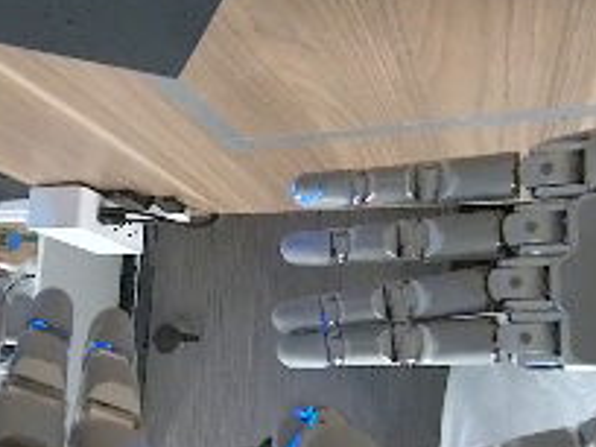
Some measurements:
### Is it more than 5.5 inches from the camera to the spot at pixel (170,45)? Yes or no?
Yes

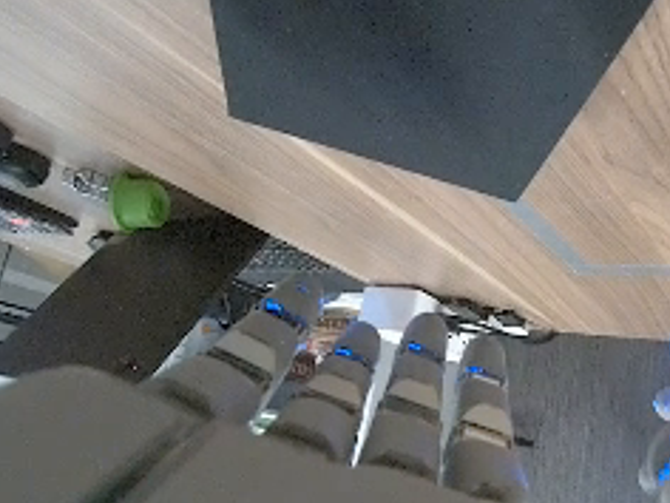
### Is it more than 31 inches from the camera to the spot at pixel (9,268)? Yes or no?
Yes

